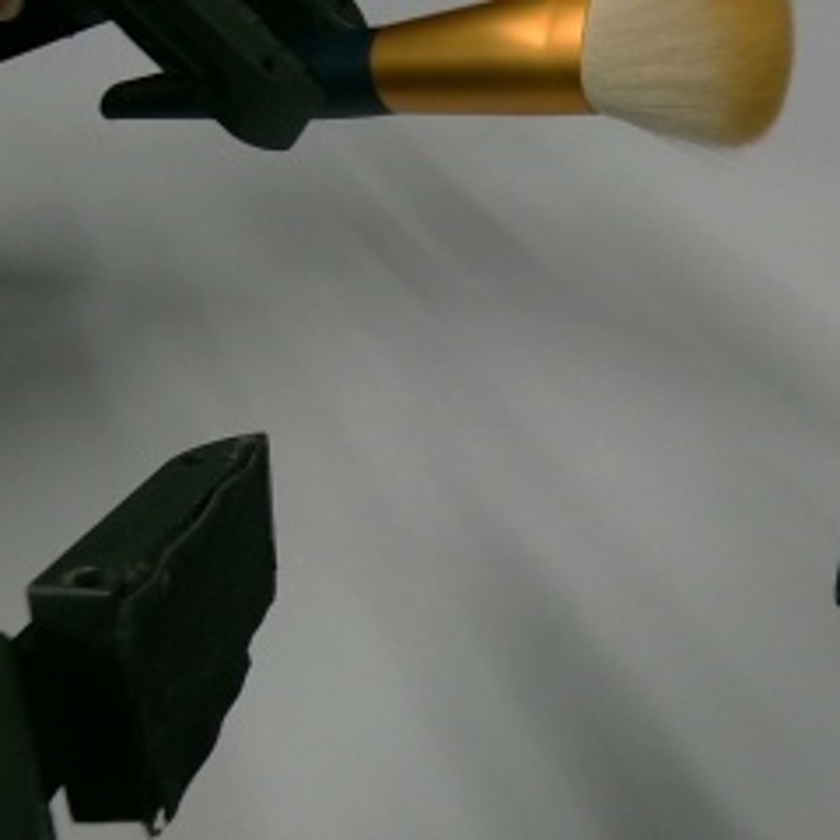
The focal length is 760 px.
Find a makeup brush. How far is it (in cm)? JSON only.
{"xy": [677, 64], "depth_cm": 12.7}
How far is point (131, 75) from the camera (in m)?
0.408
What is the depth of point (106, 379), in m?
0.262
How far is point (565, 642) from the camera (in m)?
0.177
